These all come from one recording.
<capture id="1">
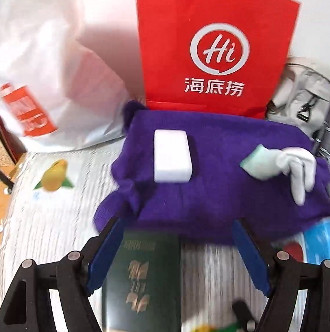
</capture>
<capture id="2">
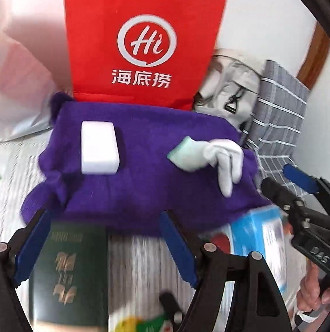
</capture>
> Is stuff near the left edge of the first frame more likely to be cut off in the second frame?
yes
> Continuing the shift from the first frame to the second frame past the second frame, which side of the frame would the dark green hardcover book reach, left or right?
left
